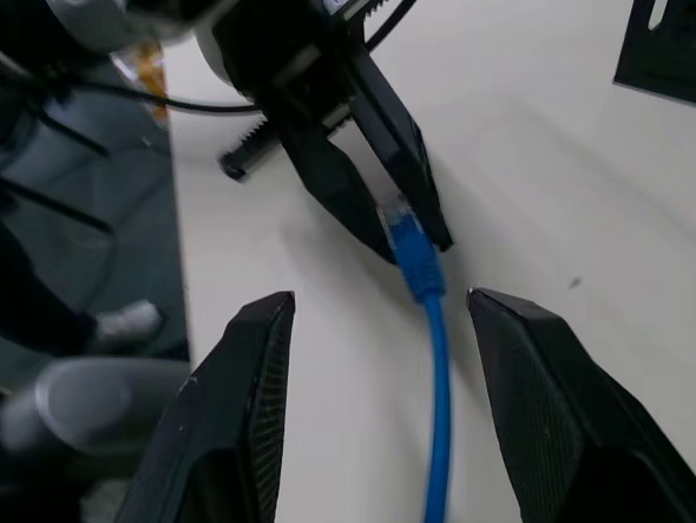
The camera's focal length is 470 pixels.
Question: I need the depth offset of the spot at pixel column 87, row 433 relative to the spot at pixel column 283, row 83, please. [mm] Just the number.
Answer: 197

Question: Estimate the camera's range to the spot at pixel column 674, row 60. [mm] Just the number.
Answer: 237

Question: From the camera, how far is the spot at pixel column 461, row 218, in mm? Just the number.
Answer: 226

Question: The spot at pixel column 534, row 288 nearer to the lens than the spot at pixel column 214, row 405? Answer yes or no.
Answer: No

Question: What distance is the spot at pixel column 371, row 357 from the camera at, in mm? Just the number.
Answer: 189

